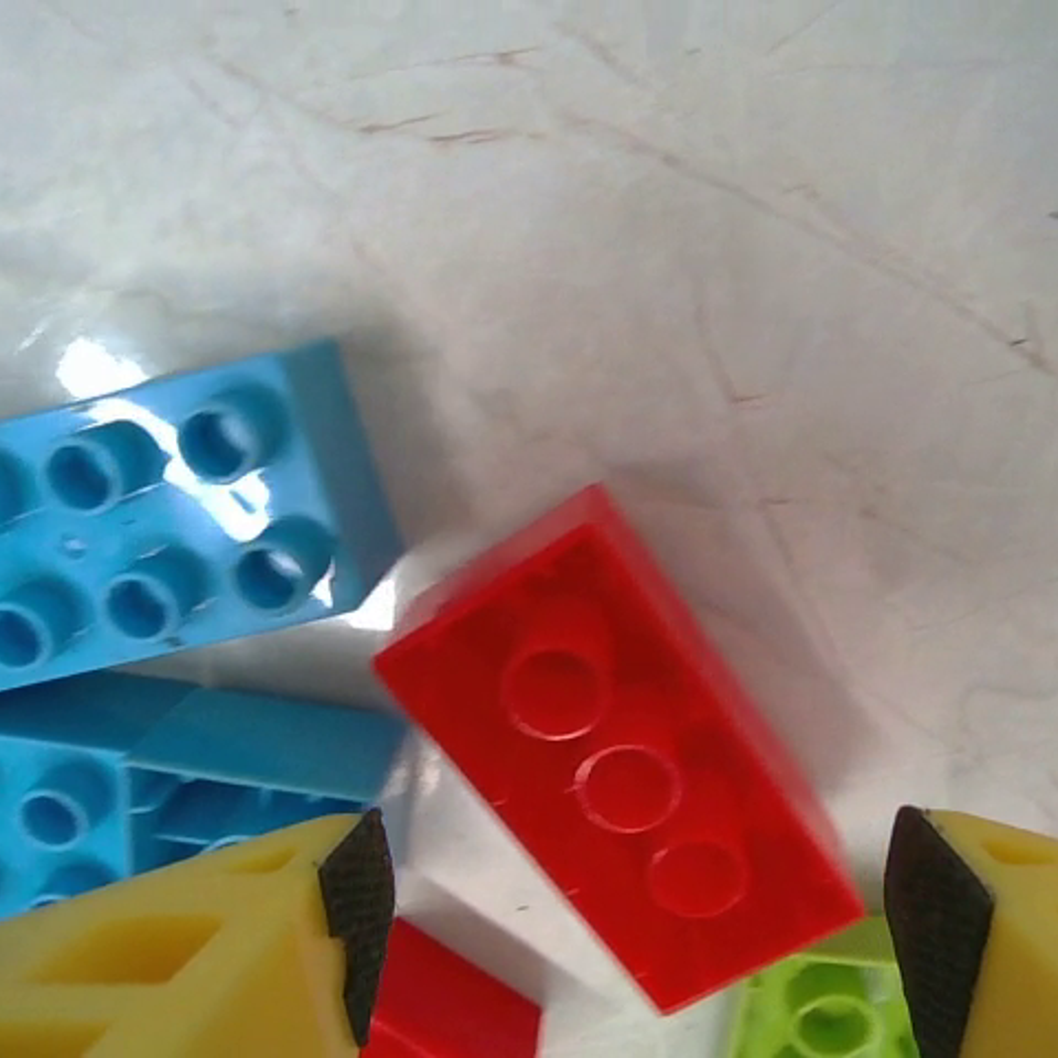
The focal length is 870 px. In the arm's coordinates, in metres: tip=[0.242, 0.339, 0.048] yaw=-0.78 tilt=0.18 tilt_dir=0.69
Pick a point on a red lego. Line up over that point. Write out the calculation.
Red lego: at (558, 671)
Where the gripper would land: (635, 793)
Offset right in the image ~ -0.009 m
Offset up in the image ~ 0.016 m
Image right, in the arm's axes = (cos(yaw), sin(yaw)) = (cos(-0.78), sin(-0.78)) = (0.711, -0.703)
Image up, in the arm's axes = (-sin(yaw), cos(yaw)) = (0.703, 0.711)
Move = offset right * image right + offset up * image up = -0.009 * (0.711, -0.703) + 0.016 * (0.703, 0.711) = (0.005, 0.018) m
New position = tip + move = (0.242, 0.339) + (0.005, 0.018) = (0.247, 0.357) m
Length of the move = sqrt(0.005**2 + 0.018**2) = 0.019 m
Lined up before moving (within 0.02 m)? 0.019 < 0.02, so yes
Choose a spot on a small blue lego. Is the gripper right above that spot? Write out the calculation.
Small blue lego: at (197, 508)
Where the gripper would land: (635, 793)
Offset right in the image ~ -0.051 m
Offset up in the image ~ 0.035 m
Image right, in the arm's axes = (cos(yaw), sin(yaw)) = (cos(-0.78), sin(-0.78)) = (0.711, -0.703)
Image up, in the arm's axes = (-sin(yaw), cos(yaw)) = (0.703, 0.711)
Move = offset right * image right + offset up * image up = -0.051 * (0.711, -0.703) + 0.035 * (0.703, 0.711) = (-0.012, 0.061) m
New position = tip + move = (0.242, 0.339) + (-0.012, 0.061) = (0.230, 0.400) m
Length of the move = sqrt((-0.012)**2 + 0.061**2) = 0.062 m
Lined up (within 0.02 m)? 0.062 >= 0.02, so no
